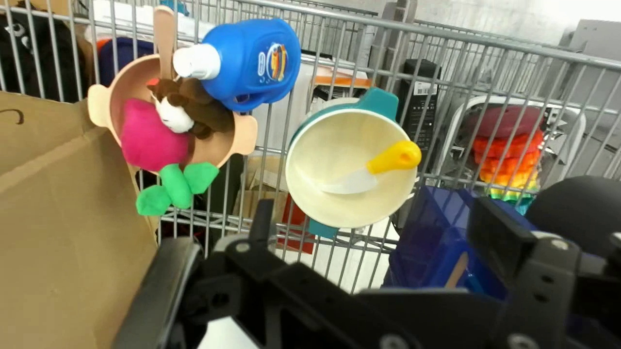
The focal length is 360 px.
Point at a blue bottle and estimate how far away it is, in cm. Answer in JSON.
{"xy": [244, 59], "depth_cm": 26.7}
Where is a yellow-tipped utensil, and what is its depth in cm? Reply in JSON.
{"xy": [400, 158], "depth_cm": 31.4}
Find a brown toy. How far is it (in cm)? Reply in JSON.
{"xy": [184, 93], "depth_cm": 29.9}
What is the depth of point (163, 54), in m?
0.290
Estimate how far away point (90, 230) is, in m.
0.341
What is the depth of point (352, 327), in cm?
7.3
